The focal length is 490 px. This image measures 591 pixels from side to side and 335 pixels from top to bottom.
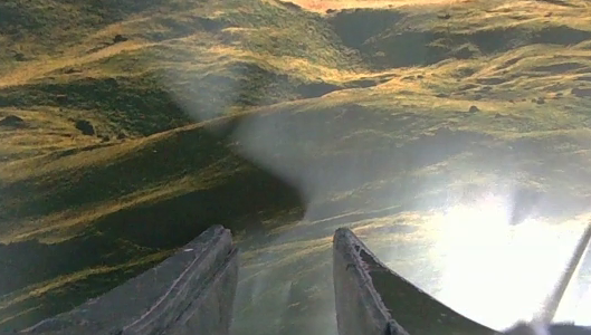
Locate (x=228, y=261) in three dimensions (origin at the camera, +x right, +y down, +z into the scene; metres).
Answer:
(-0.019, 0.027, 0.138)

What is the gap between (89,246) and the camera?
0.129 meters

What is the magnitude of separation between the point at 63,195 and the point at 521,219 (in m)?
0.193

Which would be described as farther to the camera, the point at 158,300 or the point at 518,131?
the point at 518,131

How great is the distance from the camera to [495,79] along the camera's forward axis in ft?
0.605

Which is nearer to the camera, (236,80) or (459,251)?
(236,80)

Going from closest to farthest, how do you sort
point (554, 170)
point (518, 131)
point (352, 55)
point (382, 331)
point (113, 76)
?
point (382, 331) → point (113, 76) → point (352, 55) → point (518, 131) → point (554, 170)

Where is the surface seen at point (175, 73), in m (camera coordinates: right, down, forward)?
(-0.031, -0.025, 0.127)

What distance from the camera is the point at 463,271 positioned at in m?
0.213

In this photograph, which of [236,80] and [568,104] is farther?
[568,104]

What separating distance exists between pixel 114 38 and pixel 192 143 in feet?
0.111

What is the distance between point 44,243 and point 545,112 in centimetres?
19.6

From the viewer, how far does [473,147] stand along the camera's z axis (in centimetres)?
19.1

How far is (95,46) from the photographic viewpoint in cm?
11.5

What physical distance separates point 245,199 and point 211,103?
0.104 ft

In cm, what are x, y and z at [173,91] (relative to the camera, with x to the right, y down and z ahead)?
(-3.2, -2.0, 12.8)

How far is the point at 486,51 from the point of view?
6.97 inches

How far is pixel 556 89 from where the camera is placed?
20.6 centimetres

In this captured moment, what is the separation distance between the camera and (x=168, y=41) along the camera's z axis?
0.404ft

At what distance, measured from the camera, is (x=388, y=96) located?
162 mm

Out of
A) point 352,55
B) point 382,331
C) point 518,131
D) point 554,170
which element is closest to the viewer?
point 382,331

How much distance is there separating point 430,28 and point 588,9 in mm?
87
